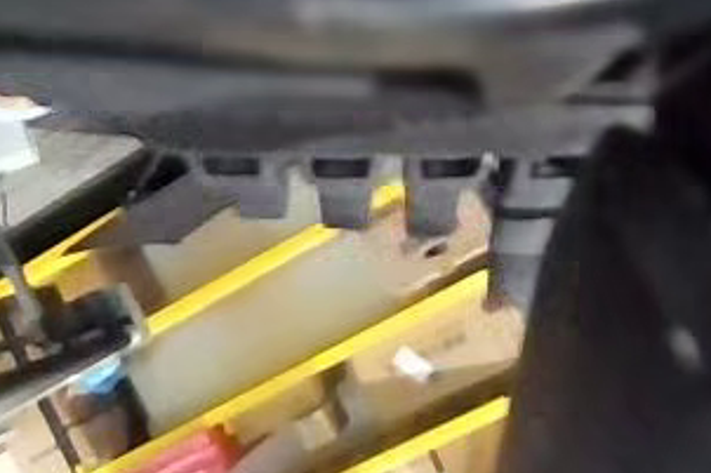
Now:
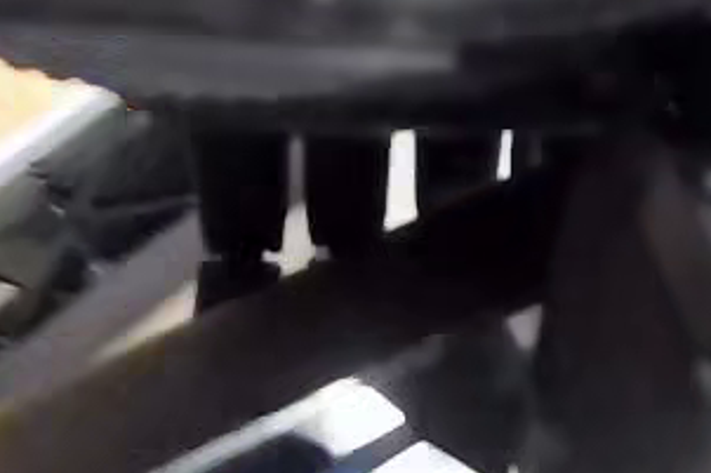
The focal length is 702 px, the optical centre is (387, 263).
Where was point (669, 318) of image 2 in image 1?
on the gripper
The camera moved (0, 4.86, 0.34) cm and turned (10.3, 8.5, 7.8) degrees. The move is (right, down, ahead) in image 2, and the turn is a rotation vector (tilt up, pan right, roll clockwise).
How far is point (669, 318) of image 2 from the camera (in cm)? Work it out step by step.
In image 1: it moves with the camera, so can't triangulate
Estimated depth ≈ 5.8 cm
